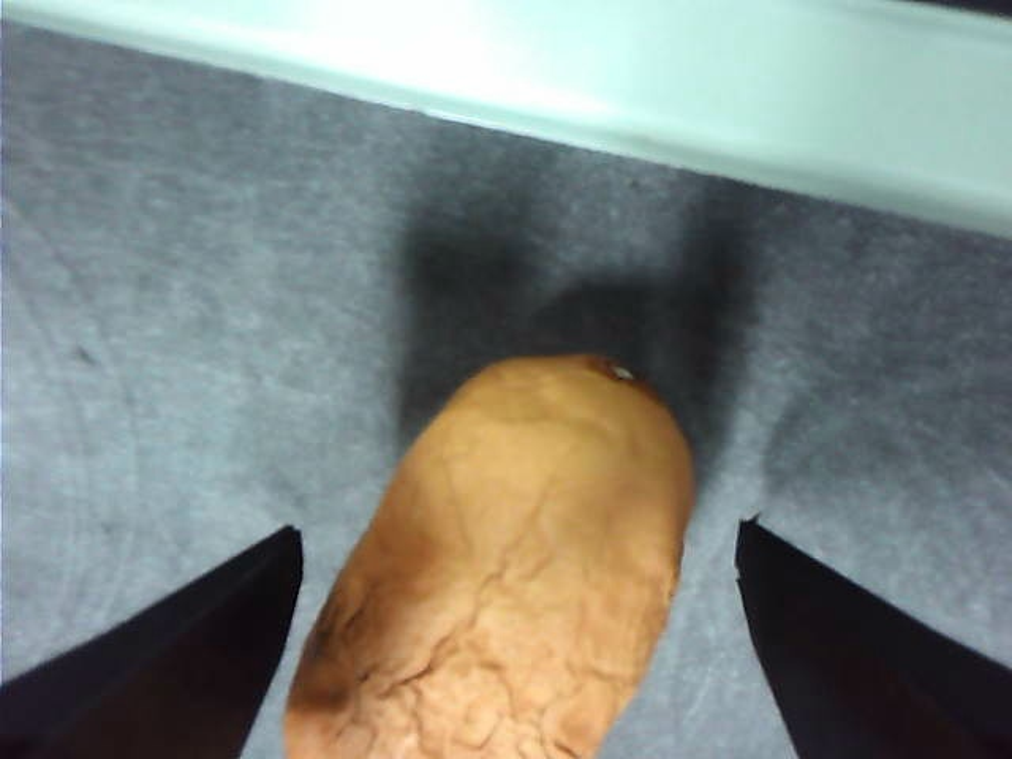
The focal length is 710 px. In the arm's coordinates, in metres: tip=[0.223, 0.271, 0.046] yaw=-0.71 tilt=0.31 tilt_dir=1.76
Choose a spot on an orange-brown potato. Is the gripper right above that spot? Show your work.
Orange-brown potato: pixel (490, 625)
Spot straight below the gripper: (524, 548)
Offset right in the image ≈ 0.000 m
Offset up in the image ≈ -0.001 m
Image right, in the arm's axes = (cos(yaw), sin(yaw)) = (cos(-0.71), sin(-0.71)) = (0.758, -0.652)
Image up, in the arm's axes = (-sin(yaw), cos(yaw)) = (0.652, 0.758)
Move = offset right × image right + offset up × image up = 0.000 × (0.758, -0.652) + (-0.001) × (0.652, 0.758) = (-0.001, -0.001) m
Target = tip + move = (0.223, 0.271) + (-0.001, -0.001) = (0.222, 0.270) m
Length of the move = √((-0.001)² + (-0.001)²) = 0.001 m
Lined up (within 0.02 m)? 0.001 < 0.02, so yes
